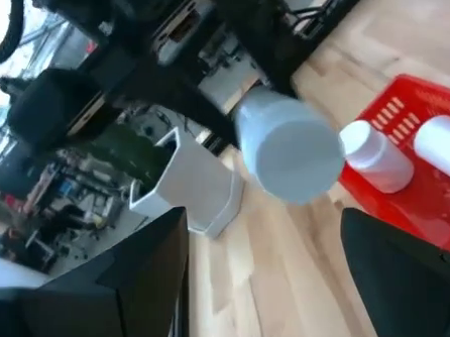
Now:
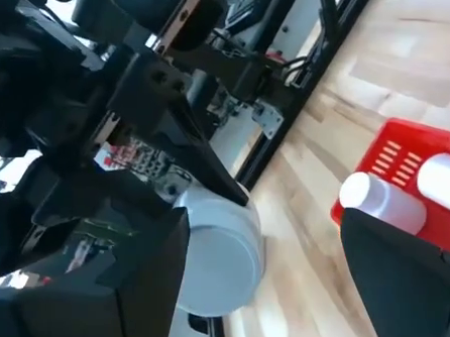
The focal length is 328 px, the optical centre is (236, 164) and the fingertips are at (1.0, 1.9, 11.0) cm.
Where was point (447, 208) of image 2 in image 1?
[437, 168]
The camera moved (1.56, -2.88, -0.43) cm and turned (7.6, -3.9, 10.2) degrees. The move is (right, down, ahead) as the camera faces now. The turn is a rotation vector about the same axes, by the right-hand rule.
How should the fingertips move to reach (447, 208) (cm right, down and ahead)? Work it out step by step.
In image 1: (437, 168)
Lens distortion: small
With the camera's turn undone = (437, 168) rotated by (-7.6, 3.9, -10.2) degrees = (471, 173)
Parallax in y = 173 - 208 = -35 px
Pixels from centre = 173 - 164 = 9 px
Depth = (focal length * move down - pixels from centre * move ahead) / parallax = (328 * (-2.88) - 9 * (-0.43)) / (-35) = (-944.64 - (-3.87)) / (-35) = -940.77 / (-35) = 26.9 cm
Right of the camera: about 17.5 cm
Down from the camera: about 3.7 cm
Offset = (right, down, depth) - fingertips = (17.5, 3.7, 26.9) - (1.0, 1.9, 11.0) = (16.5, 1.8, 15.9) cm
Between the fingers? no
